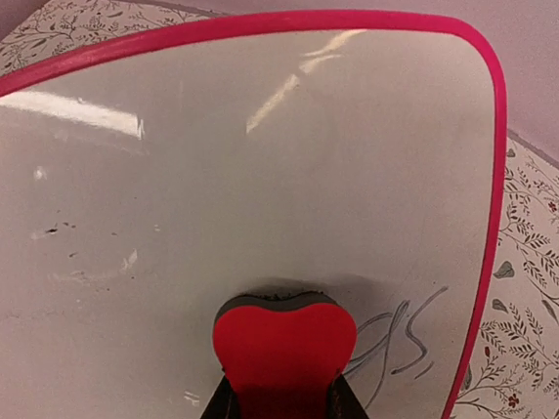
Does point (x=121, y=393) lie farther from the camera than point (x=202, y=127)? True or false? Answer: True.
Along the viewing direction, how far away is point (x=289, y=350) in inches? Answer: 3.1 in.
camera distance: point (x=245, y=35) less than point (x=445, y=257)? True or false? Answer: True.
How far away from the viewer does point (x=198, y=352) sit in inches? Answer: 4.1 in.
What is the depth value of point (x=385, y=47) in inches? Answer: 3.3 in.
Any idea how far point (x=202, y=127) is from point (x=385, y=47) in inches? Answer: 2.2 in.
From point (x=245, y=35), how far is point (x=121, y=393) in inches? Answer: 5.0 in.
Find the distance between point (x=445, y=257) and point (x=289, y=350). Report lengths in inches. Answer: 2.7 in.
